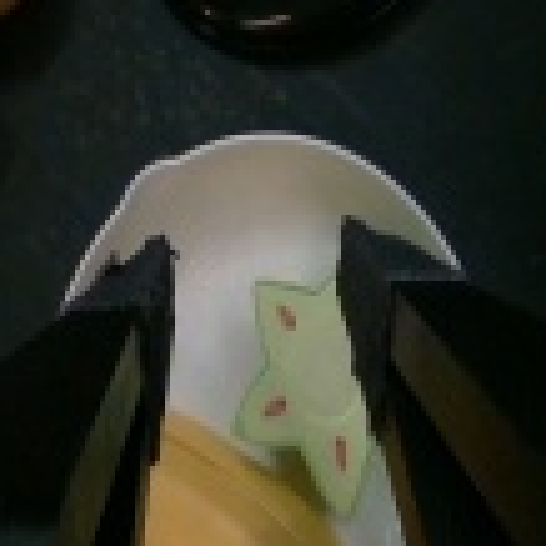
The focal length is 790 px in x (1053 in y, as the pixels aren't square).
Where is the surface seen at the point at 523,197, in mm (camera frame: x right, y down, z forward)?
(75, -17, 241)

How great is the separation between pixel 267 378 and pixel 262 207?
0.145ft

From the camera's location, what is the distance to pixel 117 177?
10.19 inches

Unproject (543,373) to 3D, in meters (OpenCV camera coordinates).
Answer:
(0.031, 0.008, 0.093)

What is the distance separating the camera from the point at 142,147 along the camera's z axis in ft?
0.854

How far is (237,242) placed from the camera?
23.3 centimetres

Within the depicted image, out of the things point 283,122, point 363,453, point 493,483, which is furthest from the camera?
point 283,122

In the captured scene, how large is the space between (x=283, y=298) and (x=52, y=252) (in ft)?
0.296

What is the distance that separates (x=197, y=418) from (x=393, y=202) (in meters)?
0.071

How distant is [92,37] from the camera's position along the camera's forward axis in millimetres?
273

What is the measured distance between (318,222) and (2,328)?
0.347 ft

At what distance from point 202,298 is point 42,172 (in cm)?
7.2

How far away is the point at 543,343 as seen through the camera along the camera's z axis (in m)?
0.100

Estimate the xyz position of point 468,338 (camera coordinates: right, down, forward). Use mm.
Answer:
(24, 6, 102)

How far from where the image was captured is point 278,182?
0.225 metres

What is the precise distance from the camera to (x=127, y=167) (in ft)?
0.852

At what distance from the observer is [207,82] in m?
0.263

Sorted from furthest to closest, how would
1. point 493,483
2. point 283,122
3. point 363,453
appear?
point 283,122
point 363,453
point 493,483

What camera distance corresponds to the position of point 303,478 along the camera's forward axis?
209 mm

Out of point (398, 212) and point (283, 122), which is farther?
point (283, 122)

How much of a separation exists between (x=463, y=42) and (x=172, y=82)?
97 millimetres

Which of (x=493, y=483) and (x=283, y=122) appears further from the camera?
(x=283, y=122)
